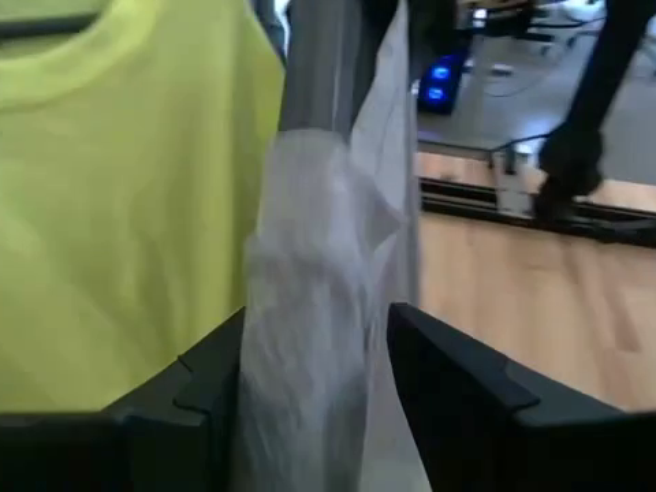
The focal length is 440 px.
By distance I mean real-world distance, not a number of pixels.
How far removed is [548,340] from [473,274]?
138 millimetres

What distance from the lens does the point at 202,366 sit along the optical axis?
7.0cm

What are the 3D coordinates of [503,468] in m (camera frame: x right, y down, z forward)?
(0.024, 0.031, 0.062)

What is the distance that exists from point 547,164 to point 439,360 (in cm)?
71.7

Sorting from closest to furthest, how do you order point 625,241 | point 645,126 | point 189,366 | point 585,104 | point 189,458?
point 189,458 → point 189,366 → point 585,104 → point 625,241 → point 645,126

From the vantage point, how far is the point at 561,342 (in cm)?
62.2

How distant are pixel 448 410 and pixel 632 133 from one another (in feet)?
10.11

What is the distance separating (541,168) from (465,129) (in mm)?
1921

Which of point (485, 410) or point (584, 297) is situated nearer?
point (485, 410)

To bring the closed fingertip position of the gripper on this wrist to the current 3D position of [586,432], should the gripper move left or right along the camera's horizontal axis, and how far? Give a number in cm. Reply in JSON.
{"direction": "right", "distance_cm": 2.6}

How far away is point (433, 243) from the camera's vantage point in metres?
0.74

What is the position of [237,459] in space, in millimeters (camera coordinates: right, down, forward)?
(-15, 35, 72)

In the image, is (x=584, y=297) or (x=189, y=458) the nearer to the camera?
(x=189, y=458)

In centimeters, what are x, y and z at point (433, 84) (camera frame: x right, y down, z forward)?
(59.6, -92.2, 258.1)

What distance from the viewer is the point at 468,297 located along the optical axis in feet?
2.19

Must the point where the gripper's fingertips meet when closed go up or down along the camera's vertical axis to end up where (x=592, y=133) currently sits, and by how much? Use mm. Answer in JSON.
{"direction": "up", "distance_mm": 179}

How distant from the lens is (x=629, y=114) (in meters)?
2.75

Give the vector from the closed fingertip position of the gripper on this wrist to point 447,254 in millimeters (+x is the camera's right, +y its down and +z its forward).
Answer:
(188, -6, 615)

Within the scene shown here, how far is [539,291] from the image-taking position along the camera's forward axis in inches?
26.94

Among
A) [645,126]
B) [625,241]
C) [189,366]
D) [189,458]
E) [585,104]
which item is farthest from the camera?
[645,126]

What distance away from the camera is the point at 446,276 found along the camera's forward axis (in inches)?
27.27

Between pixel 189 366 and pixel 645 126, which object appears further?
pixel 645 126

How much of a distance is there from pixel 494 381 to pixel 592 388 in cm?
61.0

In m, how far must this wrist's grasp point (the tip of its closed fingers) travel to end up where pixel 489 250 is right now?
0.68

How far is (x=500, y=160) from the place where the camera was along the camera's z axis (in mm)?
861

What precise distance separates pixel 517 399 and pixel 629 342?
0.69 m

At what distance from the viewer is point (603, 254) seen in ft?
2.46
